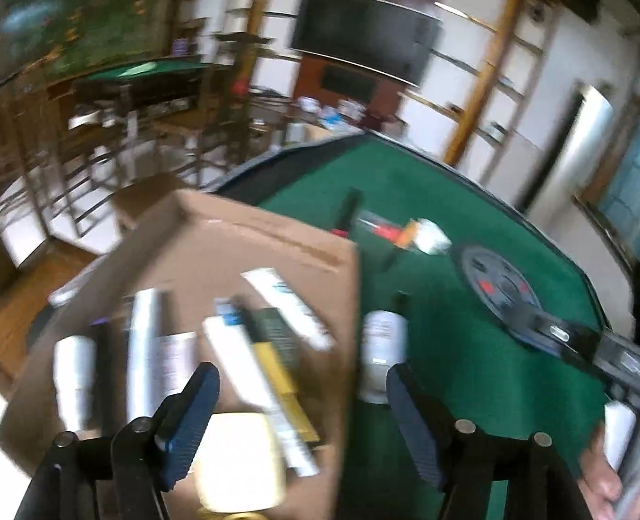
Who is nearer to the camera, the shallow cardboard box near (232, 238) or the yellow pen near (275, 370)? the yellow pen
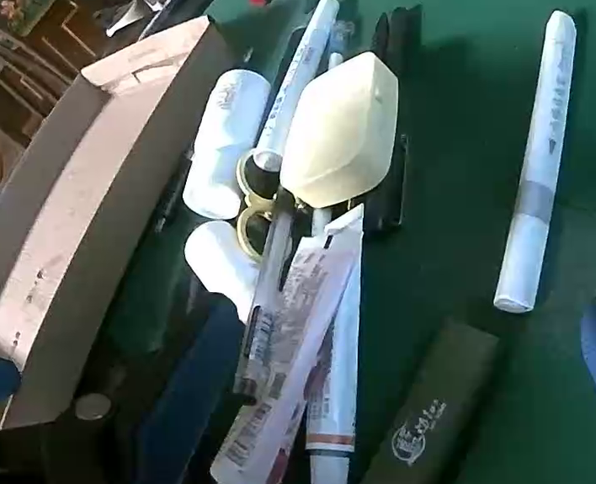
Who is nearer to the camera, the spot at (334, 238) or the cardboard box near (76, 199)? the spot at (334, 238)
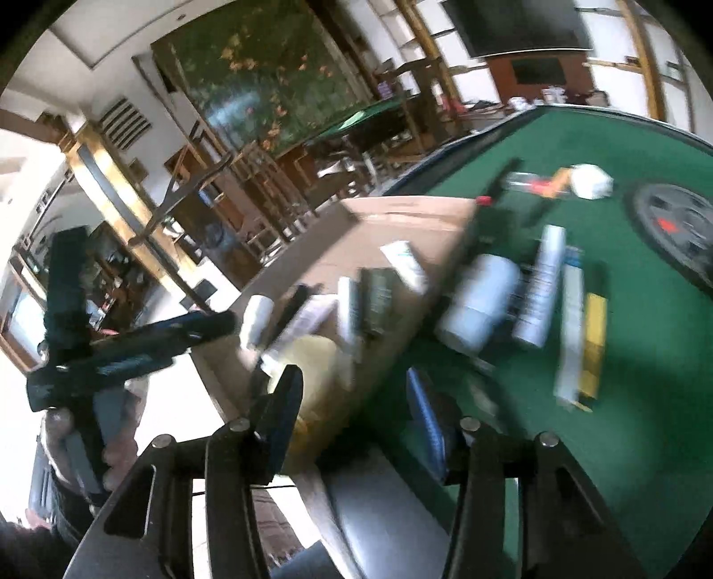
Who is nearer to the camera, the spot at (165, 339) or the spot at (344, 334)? the spot at (165, 339)
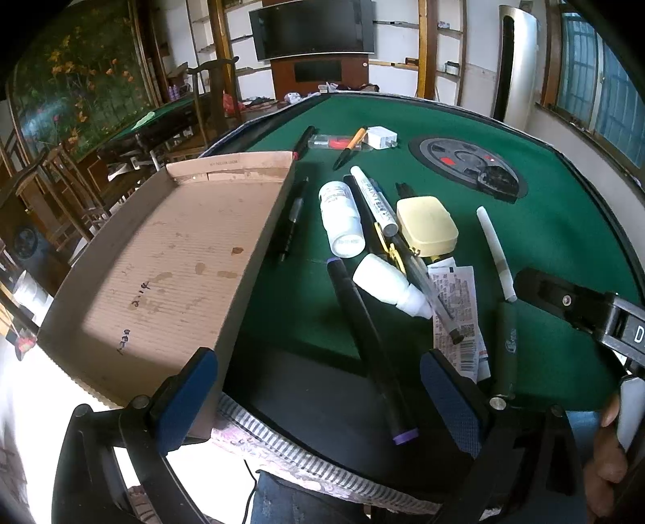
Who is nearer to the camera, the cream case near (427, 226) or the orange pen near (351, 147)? the cream case
